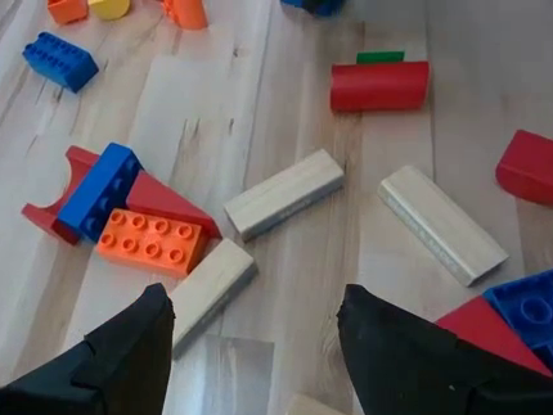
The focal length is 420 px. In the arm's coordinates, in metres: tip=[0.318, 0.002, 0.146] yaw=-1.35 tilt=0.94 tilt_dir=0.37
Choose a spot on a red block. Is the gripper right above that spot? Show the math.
Red block: pixel (542, 166)
Spot straight below the gripper: (286, 404)
Gap right in the image ≈ 0.154 m
Gap up in the image ≈ 0.114 m
Image right, in the arm's axes = (cos(yaw), sin(yaw)) = (cos(-1.35), sin(-1.35)) = (0.219, -0.976)
Image up, in the arm's axes = (-sin(yaw), cos(yaw)) = (0.976, 0.219)
Move = gap right × image right + gap up × image up = 0.154 × (0.219, -0.976) + 0.114 × (0.976, 0.219) = (0.145, -0.125) m
Goal = tip + move = (0.318, 0.002) + (0.145, -0.125) = (0.463, -0.123) m
Length of the move = √(0.145² + (-0.125)²) = 0.191 m
Lined up (within 0.02 m)? 0.191 ≥ 0.02, so no
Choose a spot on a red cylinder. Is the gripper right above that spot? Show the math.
Red cylinder: pixel (385, 85)
Spot straight below the gripper: (286, 404)
Gap right in the image ≈ 0.084 m
Gap up in the image ≈ 0.188 m
Image right, in the arm's axes = (cos(yaw), sin(yaw)) = (cos(-1.35), sin(-1.35)) = (0.219, -0.976)
Image up, in the arm's axes = (-sin(yaw), cos(yaw)) = (0.976, 0.219)
Move = gap right × image right + gap up × image up = 0.084 × (0.219, -0.976) + 0.188 × (0.976, 0.219) = (0.202, -0.041) m
Goal = tip + move = (0.318, 0.002) + (0.202, -0.041) = (0.520, -0.039) m
Length of the move = √(0.202² + (-0.041)²) = 0.206 m
Lined up (within 0.02 m)? 0.206 ≥ 0.02, so no
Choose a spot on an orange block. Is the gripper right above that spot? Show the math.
Orange block: pixel (153, 243)
Spot straight below the gripper: (286, 404)
Gap right in the image ≈ -0.071 m
Gap up in the image ≈ 0.092 m
Image right, in the arm's axes = (cos(yaw), sin(yaw)) = (cos(-1.35), sin(-1.35)) = (0.219, -0.976)
Image up, in the arm's axes = (-sin(yaw), cos(yaw)) = (0.976, 0.219)
Move = gap right × image right + gap up × image up = -0.071 × (0.219, -0.976) + 0.092 × (0.976, 0.219) = (0.074, 0.089) m
Goal = tip + move = (0.318, 0.002) + (0.074, 0.089) = (0.392, 0.091) m
Length of the move = √(0.074² + 0.089²) = 0.116 m
Lined up (within 0.02 m)? 0.116 ≥ 0.02, so no
